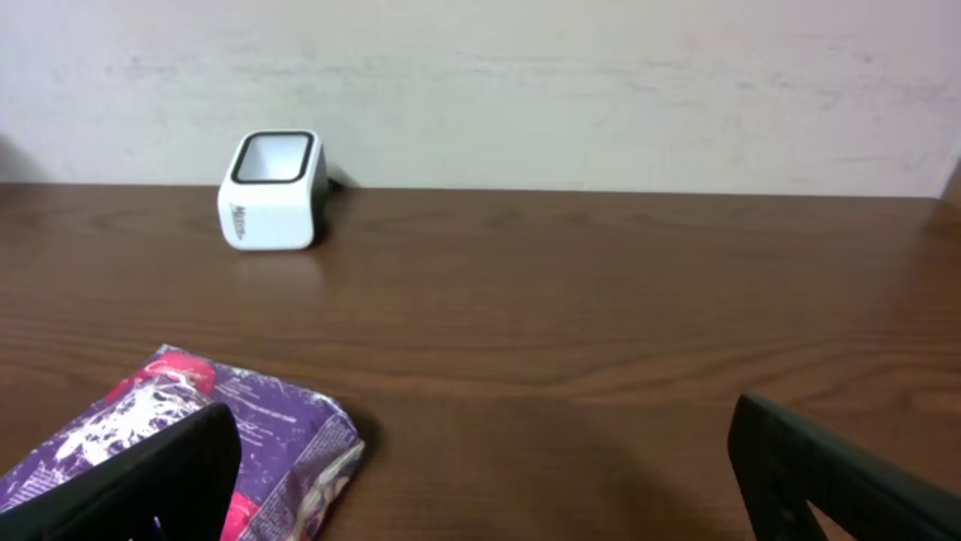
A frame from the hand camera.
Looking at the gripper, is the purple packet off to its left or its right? left
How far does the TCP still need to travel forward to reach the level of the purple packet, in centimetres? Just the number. 9.4
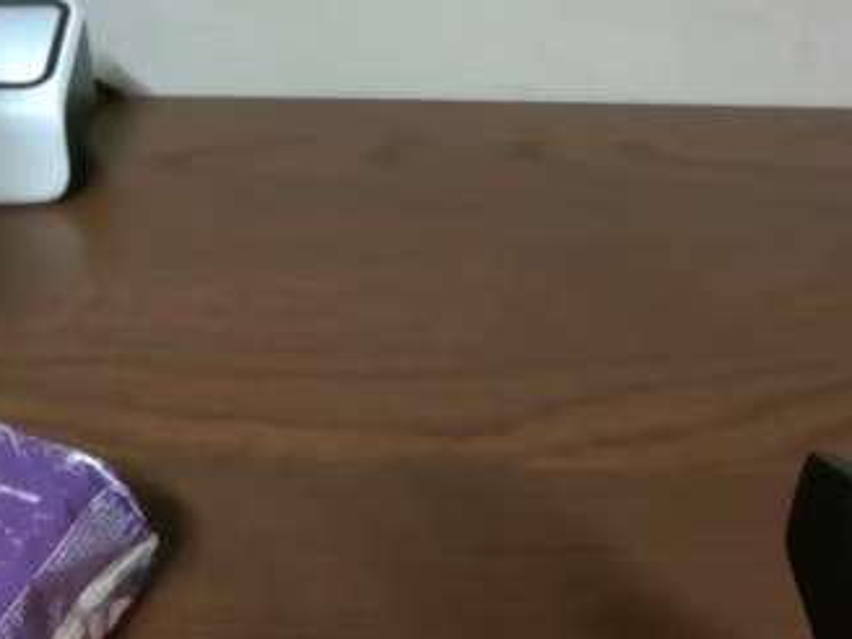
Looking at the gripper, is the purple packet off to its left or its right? left
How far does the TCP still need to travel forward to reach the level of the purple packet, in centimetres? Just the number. 9.4
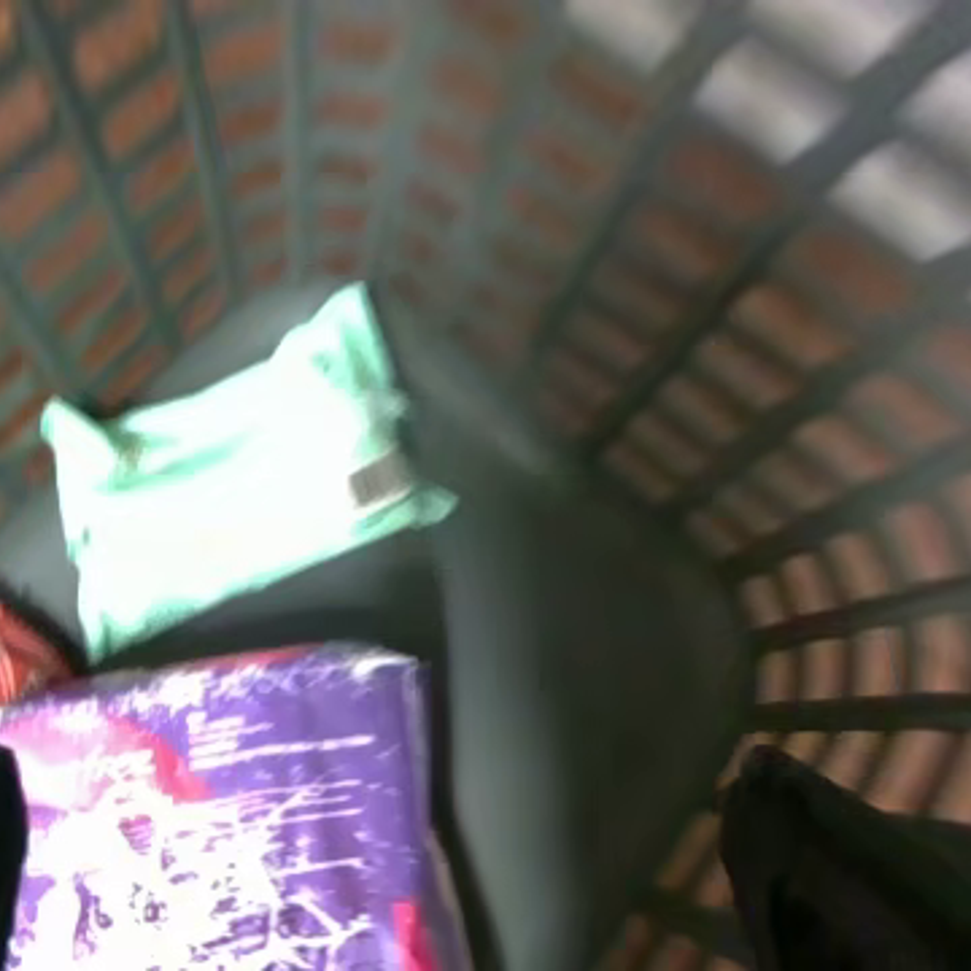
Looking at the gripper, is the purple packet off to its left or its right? left
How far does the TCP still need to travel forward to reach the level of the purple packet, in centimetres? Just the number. 8.4
